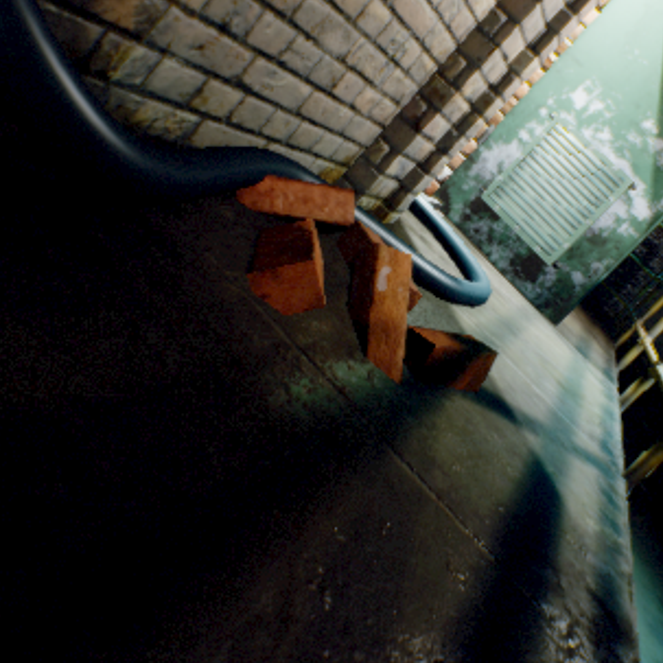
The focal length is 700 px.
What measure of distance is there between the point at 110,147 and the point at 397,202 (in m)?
1.76

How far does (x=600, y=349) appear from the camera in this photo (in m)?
4.67

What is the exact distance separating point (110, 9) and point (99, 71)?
0.13 m

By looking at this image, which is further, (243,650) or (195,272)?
(195,272)

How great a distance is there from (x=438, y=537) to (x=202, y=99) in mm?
1040

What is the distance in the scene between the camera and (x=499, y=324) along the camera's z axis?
2700mm

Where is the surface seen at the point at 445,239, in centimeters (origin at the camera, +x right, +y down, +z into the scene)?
(53, -43, 312)

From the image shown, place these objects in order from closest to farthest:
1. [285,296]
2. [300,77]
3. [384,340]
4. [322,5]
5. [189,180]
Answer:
[189,180] < [285,296] < [384,340] < [322,5] < [300,77]

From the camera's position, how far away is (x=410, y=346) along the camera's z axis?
5.07 feet

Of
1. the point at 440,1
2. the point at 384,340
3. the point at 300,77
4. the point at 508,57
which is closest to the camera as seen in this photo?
the point at 384,340

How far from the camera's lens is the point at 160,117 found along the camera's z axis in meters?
1.50

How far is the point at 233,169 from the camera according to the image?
4.61 feet

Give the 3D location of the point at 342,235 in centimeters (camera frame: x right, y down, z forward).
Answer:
(4, -27, 191)

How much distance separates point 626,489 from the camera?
7.17ft

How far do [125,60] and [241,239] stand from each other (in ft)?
1.27

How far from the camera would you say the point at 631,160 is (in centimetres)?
355

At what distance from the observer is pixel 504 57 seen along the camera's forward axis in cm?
230

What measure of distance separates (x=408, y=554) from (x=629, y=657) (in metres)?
0.54

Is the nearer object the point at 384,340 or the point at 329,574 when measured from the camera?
the point at 329,574

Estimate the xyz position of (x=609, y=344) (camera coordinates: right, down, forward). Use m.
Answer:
(2.25, 0.10, 5.39)

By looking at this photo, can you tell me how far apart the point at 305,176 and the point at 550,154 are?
2364 millimetres

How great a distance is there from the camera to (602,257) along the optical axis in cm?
361

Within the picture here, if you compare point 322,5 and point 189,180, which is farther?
point 322,5
